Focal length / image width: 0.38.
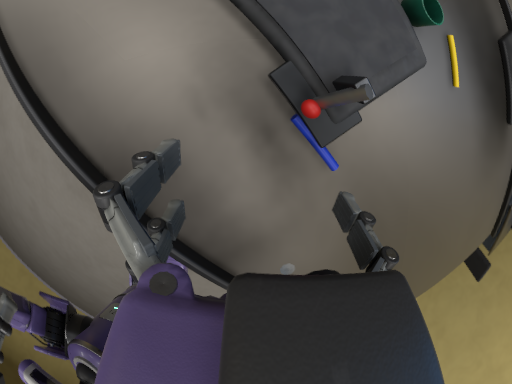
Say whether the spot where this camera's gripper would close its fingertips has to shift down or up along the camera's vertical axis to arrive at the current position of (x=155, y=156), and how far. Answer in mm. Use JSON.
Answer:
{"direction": "up", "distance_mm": 21}

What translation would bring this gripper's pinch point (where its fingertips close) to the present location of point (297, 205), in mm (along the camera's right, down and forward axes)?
(71, 25, 197)

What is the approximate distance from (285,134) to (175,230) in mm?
208

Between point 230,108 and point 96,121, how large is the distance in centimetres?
24.0

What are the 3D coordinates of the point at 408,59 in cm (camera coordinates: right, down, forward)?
(22.9, -19.9, 17.9)

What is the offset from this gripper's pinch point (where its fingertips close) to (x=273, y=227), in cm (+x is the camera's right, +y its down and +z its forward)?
(3.0, 7.0, 22.3)

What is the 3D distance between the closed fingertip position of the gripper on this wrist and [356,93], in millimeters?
138

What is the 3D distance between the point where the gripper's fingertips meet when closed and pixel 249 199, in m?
0.186

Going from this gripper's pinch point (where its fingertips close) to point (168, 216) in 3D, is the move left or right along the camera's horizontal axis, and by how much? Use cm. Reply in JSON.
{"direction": "left", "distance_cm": 7.2}

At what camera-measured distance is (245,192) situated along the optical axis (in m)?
0.331

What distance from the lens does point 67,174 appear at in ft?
3.877

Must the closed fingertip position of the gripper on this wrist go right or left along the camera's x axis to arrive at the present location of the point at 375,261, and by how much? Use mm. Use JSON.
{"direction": "right", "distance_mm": 66}

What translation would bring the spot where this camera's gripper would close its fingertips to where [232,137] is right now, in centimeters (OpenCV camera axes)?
(-3.9, -8.0, 12.4)

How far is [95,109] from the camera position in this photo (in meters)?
0.229

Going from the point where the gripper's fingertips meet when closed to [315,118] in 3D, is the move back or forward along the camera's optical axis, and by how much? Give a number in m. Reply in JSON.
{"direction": "forward", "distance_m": 0.088}

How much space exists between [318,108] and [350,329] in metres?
0.233

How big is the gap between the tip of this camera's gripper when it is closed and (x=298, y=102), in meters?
0.147

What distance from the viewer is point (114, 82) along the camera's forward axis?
212mm

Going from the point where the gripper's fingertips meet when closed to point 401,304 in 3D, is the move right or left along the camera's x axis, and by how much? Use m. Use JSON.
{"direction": "right", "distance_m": 0.018}

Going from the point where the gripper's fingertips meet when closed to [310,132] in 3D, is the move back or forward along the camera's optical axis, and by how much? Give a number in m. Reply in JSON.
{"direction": "forward", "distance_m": 0.102}
